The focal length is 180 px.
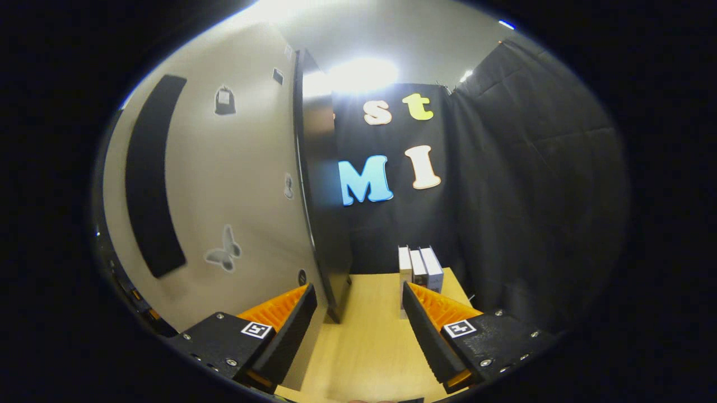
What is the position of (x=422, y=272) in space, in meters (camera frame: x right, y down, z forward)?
(0.138, 0.168, 0.353)

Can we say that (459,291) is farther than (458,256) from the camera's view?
No

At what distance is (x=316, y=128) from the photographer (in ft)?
1.314

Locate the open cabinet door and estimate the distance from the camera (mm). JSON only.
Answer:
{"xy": [224, 184], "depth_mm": 142}

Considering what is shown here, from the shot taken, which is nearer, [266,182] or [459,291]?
[266,182]

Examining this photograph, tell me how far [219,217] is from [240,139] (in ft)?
0.346

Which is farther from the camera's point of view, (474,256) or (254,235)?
(474,256)

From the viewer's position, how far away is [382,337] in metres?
0.368

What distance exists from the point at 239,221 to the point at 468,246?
1028 millimetres

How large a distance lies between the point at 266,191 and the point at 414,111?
1.146m

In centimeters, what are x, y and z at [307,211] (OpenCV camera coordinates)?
(-10.4, 1.4, 34.7)

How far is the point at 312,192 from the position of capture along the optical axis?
14.00 inches

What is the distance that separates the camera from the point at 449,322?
74mm

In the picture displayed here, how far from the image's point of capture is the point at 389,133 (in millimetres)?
980

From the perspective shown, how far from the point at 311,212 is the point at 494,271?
2.977 feet

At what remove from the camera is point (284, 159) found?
0.902 feet

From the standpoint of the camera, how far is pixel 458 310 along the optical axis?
8.3 centimetres

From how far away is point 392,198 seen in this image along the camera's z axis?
0.930 meters
